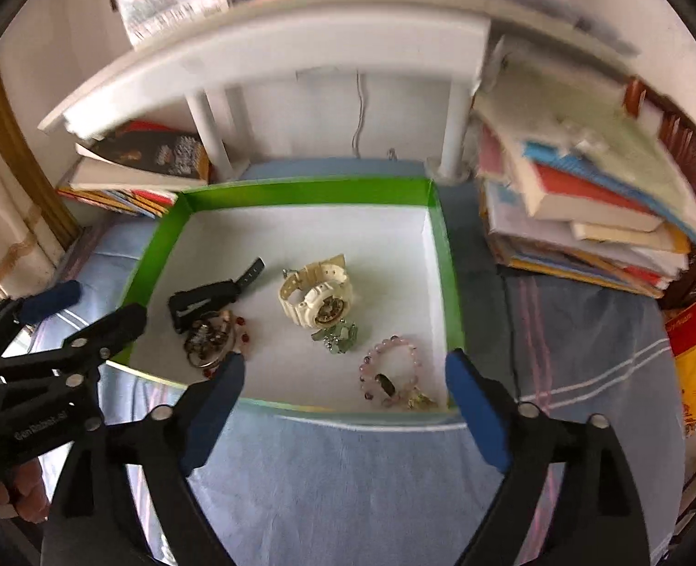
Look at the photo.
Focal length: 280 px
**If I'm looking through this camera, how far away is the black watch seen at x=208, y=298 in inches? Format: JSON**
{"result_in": 9.8}

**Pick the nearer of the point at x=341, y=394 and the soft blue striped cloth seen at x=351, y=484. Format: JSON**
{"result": "soft blue striped cloth seen at x=351, y=484"}

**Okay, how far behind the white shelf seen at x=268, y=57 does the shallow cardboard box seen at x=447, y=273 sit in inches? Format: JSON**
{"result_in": 4.5}

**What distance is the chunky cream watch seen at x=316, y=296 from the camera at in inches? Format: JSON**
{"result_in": 8.7}

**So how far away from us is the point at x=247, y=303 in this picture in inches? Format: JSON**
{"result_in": 10.5}

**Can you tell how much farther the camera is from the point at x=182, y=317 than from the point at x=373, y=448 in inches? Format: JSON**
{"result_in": 1.9}

